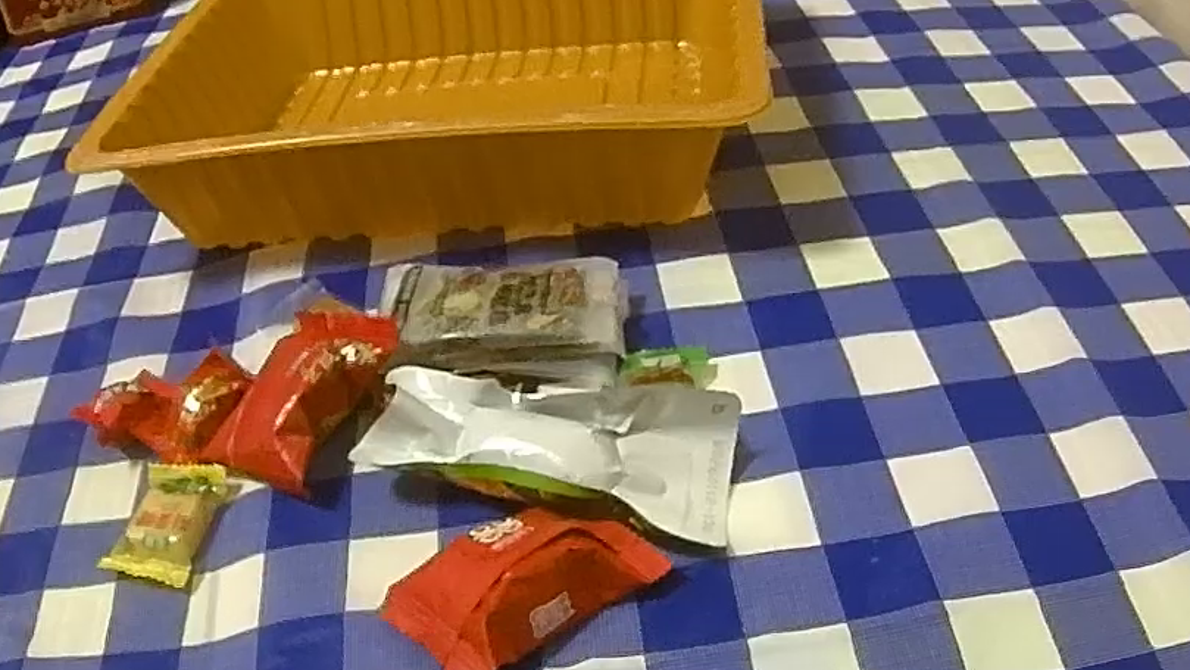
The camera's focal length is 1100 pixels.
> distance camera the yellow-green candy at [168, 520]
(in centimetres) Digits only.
33.4
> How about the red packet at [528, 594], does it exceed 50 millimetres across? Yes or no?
no
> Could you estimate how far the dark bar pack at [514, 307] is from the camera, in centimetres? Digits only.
36.3
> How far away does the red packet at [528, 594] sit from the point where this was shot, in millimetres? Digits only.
285
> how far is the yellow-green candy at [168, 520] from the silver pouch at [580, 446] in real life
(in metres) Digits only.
0.137
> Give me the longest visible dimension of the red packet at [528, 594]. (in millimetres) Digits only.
64
